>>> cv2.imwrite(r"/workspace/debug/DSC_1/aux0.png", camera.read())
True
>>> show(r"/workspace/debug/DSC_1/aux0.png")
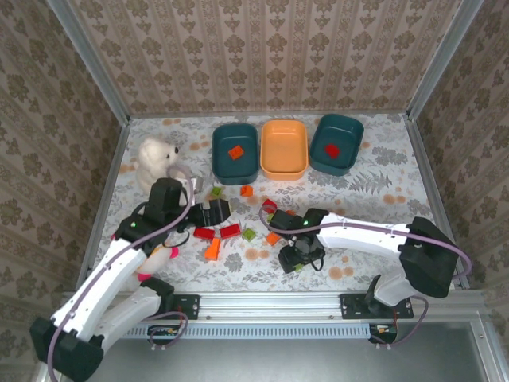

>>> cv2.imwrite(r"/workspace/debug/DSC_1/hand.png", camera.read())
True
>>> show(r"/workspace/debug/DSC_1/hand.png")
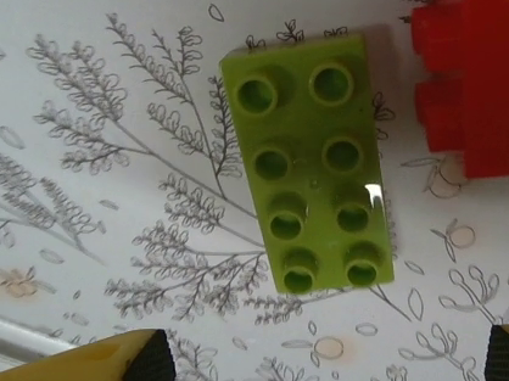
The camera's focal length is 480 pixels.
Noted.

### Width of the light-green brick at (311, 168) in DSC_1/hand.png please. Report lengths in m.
0.030 m

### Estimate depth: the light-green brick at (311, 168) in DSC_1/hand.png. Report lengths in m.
0.109 m

